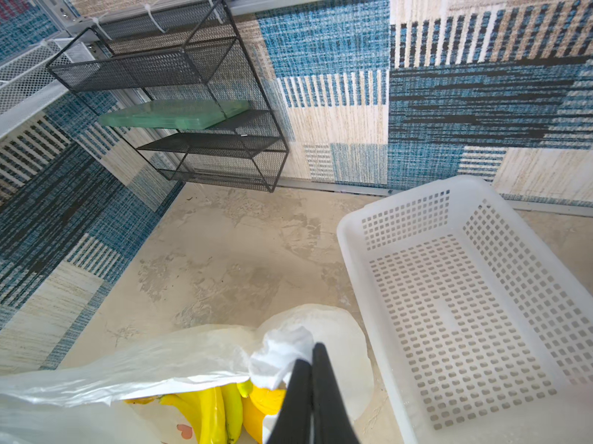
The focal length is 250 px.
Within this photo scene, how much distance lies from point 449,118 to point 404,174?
151mm

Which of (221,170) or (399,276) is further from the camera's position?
(221,170)

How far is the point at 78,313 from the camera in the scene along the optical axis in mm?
654

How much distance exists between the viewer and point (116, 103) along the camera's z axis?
2.184 feet

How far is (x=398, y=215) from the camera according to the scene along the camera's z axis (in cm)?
46.8

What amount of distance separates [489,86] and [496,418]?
0.45 metres

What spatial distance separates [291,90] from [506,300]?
52.7 centimetres

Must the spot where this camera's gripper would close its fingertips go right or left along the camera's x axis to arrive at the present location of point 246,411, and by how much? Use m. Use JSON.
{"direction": "left", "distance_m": 0.079}

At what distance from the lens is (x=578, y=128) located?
0.37 meters

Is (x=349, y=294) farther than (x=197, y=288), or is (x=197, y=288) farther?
(x=197, y=288)

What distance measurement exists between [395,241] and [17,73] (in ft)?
2.50

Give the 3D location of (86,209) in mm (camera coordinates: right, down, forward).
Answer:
(-505, -29, 637)

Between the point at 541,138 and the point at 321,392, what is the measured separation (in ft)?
1.84

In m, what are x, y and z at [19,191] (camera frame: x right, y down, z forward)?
(-0.549, -0.056, 0.533)

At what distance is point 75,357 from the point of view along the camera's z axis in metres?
0.58

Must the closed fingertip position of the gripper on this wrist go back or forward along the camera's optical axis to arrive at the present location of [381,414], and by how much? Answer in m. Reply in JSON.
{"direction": "forward", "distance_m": 0.271}

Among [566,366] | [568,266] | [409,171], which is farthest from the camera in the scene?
[409,171]

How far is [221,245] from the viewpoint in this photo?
2.091 feet

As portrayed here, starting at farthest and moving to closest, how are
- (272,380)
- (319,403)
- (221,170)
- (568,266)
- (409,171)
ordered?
(221,170) > (409,171) > (568,266) > (272,380) > (319,403)

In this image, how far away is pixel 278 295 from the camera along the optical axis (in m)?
0.52

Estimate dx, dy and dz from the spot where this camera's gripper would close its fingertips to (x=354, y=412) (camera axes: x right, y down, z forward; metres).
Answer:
(0.032, 0.069, 0.069)

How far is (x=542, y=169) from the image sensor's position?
441 millimetres

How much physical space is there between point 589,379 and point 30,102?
925 mm

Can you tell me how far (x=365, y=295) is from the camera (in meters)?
0.37

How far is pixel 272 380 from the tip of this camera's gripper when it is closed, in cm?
2.7

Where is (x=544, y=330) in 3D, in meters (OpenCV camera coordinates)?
(0.361, 0.148, 0.341)

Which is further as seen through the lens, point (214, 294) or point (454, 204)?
point (214, 294)
